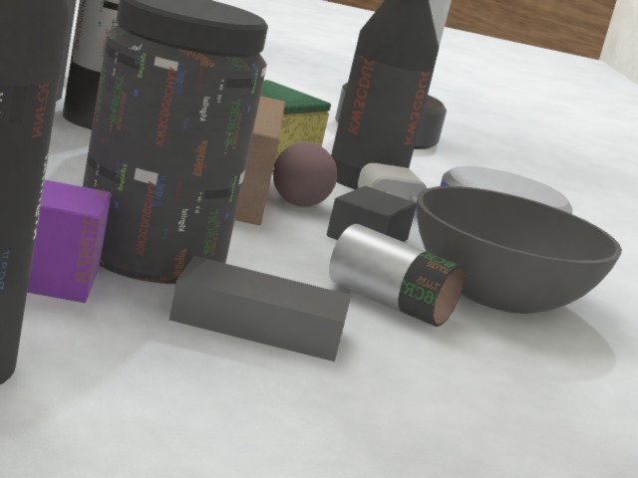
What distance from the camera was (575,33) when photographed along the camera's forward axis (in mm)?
3282

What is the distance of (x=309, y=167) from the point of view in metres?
0.703

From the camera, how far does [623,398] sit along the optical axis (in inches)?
21.63

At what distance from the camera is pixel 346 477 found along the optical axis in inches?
16.68

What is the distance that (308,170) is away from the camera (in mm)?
703

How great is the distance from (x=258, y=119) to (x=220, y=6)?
0.129m

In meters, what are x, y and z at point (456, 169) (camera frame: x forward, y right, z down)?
(0.756, 0.088, -0.045)

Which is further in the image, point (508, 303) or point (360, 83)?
point (360, 83)

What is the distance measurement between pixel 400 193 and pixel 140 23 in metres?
0.277

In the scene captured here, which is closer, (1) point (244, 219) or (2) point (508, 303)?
(2) point (508, 303)

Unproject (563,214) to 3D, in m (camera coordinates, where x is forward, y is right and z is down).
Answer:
(0.679, 0.142, -0.014)

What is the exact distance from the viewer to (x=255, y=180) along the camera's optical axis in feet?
2.178

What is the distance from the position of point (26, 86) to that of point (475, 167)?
1.420 feet

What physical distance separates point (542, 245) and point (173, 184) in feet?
0.808

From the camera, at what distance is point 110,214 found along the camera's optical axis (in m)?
0.545

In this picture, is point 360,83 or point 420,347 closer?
point 420,347

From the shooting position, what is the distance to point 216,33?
20.44 inches
